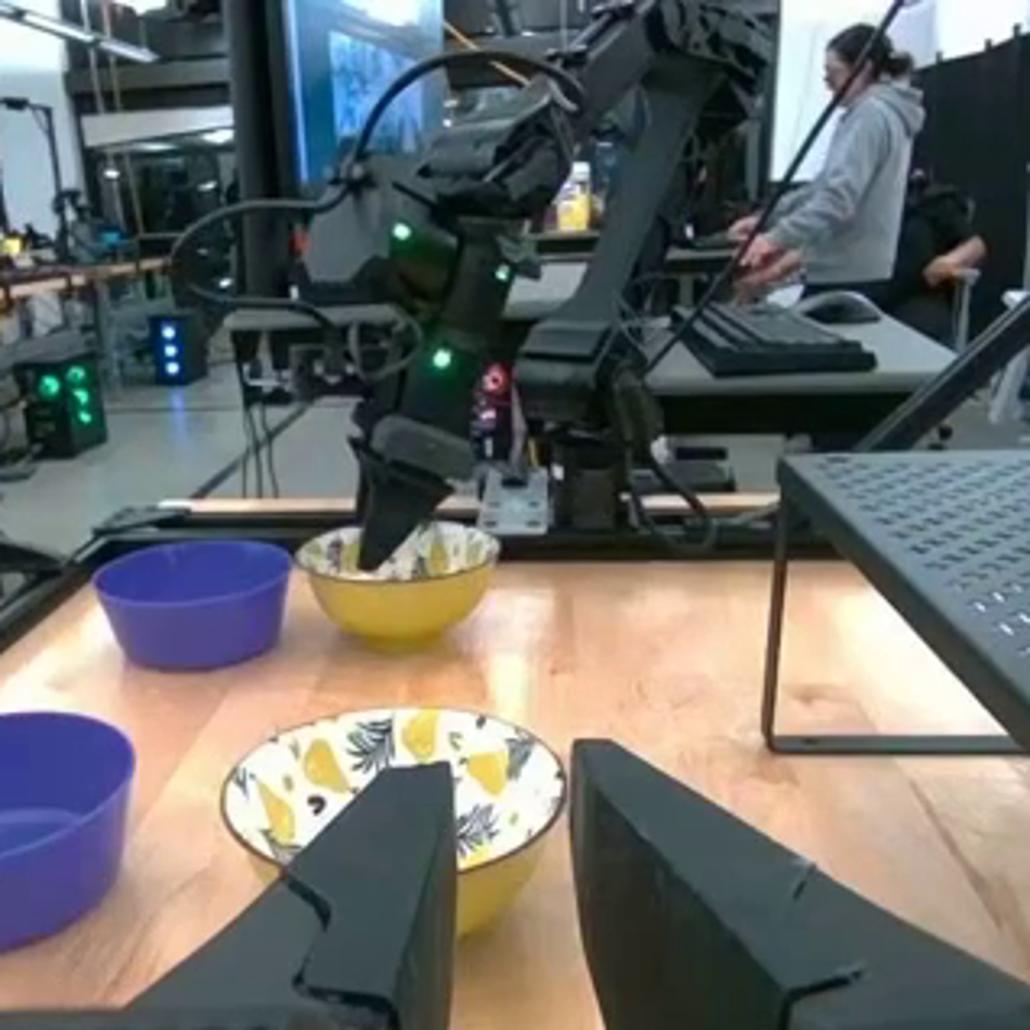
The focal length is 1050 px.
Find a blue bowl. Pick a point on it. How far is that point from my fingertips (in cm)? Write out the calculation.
Where the fingertips would meet: at (498, 777), depth ~ 11.0 cm
Blue bowl: at (179, 610), depth ~ 59.0 cm
Ahead = object depth - fingertip depth = 59.0 - 11.0 = 48.0 cm
Right of the fingertips ~ -13.4 cm
Down from the fingertips ~ -1.0 cm
Total distance = sqrt(ahead**2 + right**2 + down**2) = sqrt(48.0**2 + (-13.4)**2 + (-1.0)**2) = 49.8 cm
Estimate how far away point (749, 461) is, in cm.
111.1
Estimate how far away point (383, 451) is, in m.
0.588
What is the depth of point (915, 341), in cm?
119.7
